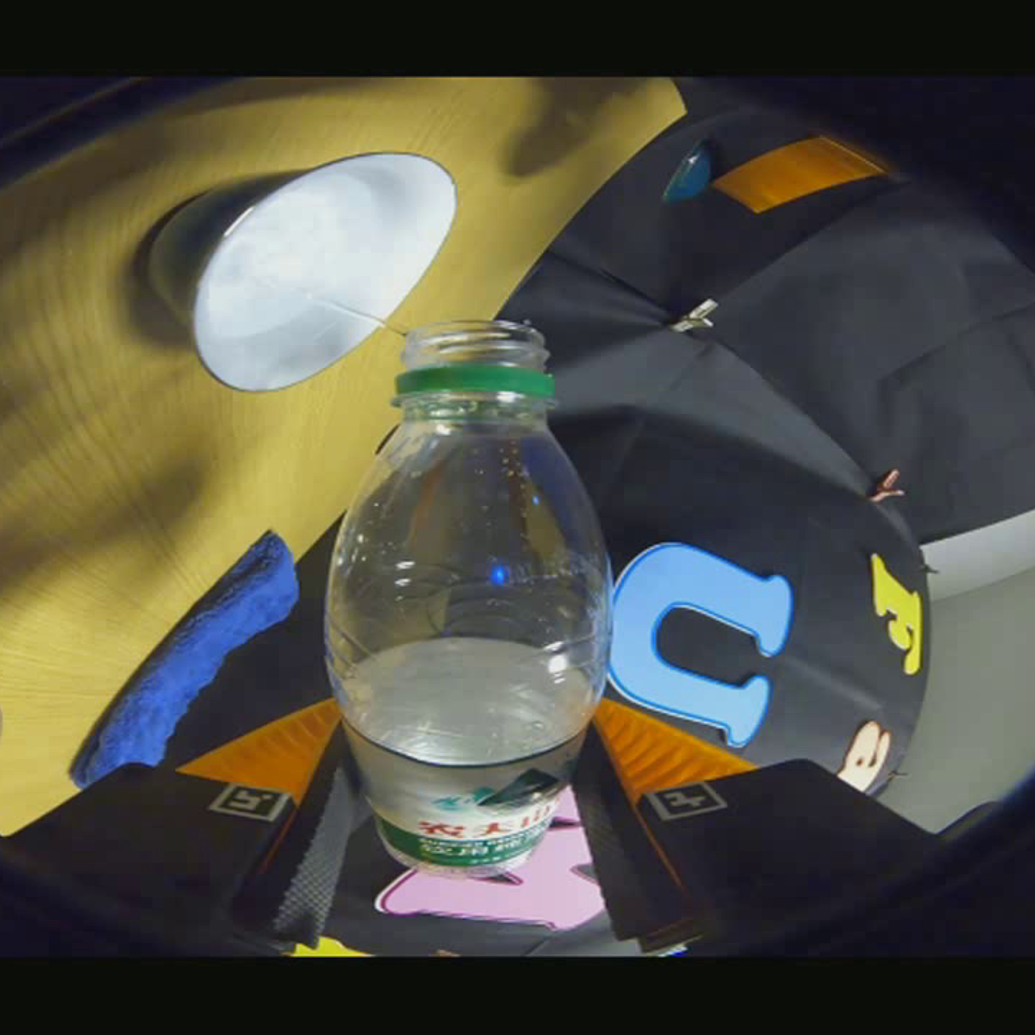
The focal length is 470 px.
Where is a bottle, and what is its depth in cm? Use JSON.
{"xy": [466, 620], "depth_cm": 9.1}
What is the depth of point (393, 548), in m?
0.093
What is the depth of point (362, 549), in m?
0.097
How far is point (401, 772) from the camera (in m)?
0.101
